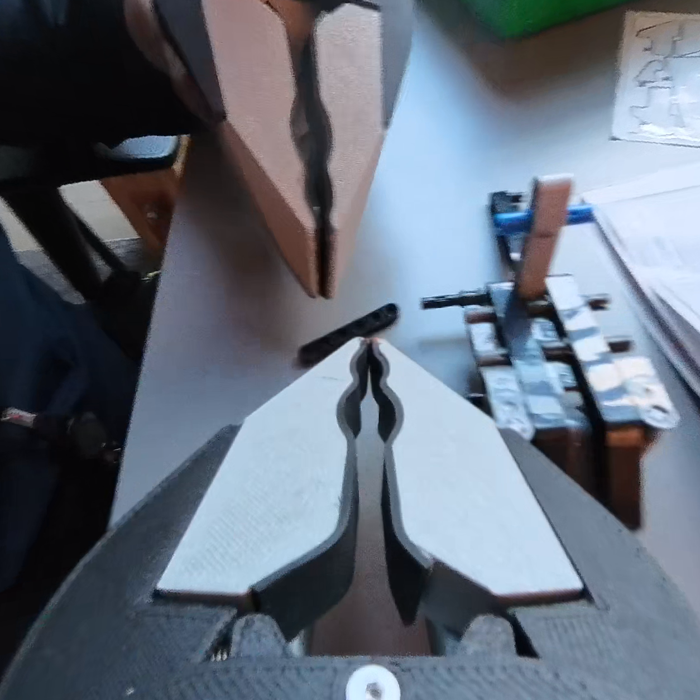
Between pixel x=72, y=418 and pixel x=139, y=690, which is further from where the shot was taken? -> Pixel x=72, y=418.
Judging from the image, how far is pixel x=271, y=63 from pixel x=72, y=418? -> 23.5 cm.
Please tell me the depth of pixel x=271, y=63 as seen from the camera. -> 16.0 cm.
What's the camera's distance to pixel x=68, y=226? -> 52.1 cm.
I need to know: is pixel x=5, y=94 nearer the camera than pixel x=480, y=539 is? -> No.
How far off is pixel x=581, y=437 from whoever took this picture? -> 10.0 cm.
